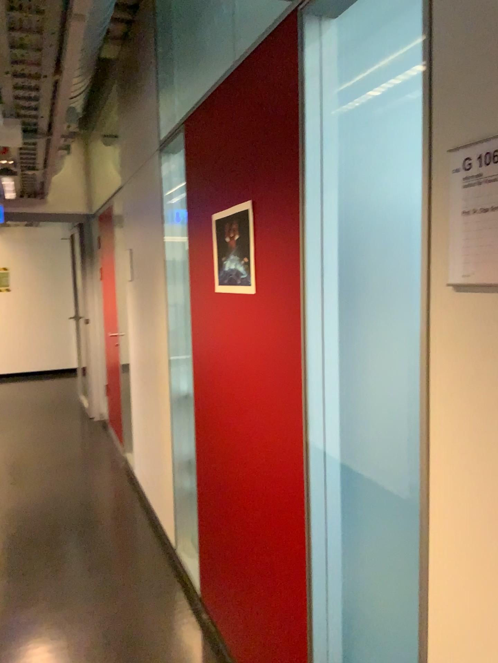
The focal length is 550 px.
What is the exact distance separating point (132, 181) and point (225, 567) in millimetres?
2302

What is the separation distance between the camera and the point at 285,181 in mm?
1426

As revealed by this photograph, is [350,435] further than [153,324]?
No

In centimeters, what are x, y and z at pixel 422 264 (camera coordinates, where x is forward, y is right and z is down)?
(93, 29, -10)

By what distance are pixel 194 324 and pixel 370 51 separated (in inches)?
50.3

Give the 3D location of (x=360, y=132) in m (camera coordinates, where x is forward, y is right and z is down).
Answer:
(1.28, 0.26, -0.44)

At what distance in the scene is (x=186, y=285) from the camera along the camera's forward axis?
268 cm

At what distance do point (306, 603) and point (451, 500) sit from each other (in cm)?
81

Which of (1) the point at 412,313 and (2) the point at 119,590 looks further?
(2) the point at 119,590

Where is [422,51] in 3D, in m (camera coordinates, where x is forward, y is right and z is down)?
(0.92, 0.29, -0.45)

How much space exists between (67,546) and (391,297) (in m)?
2.68

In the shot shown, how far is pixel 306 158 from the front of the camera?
1.38m

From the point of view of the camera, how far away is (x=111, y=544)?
3.14m

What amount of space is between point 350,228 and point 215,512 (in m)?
1.35

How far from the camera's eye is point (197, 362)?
223 cm

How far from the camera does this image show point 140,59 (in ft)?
11.3

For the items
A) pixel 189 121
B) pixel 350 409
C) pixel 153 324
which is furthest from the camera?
pixel 153 324

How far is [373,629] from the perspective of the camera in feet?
4.33

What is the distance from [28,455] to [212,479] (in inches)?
121

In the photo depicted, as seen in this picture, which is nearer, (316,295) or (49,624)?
(316,295)

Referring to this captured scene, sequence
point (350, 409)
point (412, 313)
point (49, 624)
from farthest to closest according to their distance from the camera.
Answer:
point (49, 624), point (350, 409), point (412, 313)

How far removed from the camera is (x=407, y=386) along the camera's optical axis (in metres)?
1.14

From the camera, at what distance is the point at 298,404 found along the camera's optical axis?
1.49 metres
